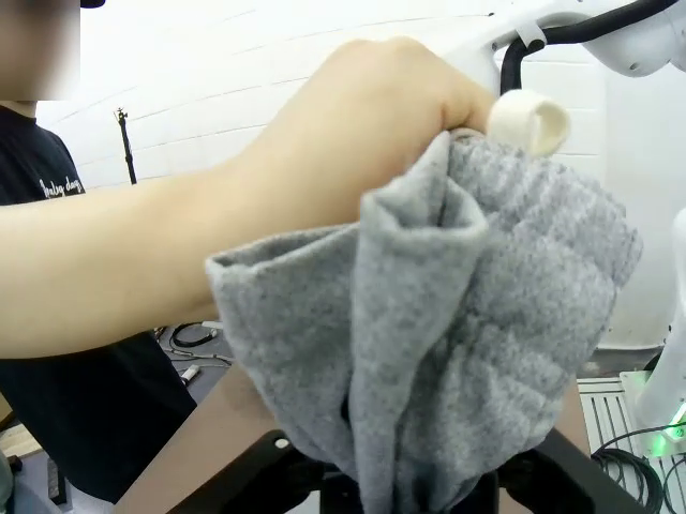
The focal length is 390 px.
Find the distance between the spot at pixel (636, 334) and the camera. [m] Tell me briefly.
The spot at pixel (636, 334) sits about 1.61 m away.
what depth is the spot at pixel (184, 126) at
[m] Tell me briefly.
It's 1.94 m away.
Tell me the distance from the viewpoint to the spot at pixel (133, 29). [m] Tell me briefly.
Close to 1.74 m.
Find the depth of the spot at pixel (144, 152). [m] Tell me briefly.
About 2.10 m.
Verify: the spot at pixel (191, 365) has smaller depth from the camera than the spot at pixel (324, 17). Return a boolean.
false
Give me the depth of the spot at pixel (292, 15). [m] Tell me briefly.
Depth: 1.51 m.
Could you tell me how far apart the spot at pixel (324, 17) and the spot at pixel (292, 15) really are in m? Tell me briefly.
~0.16 m
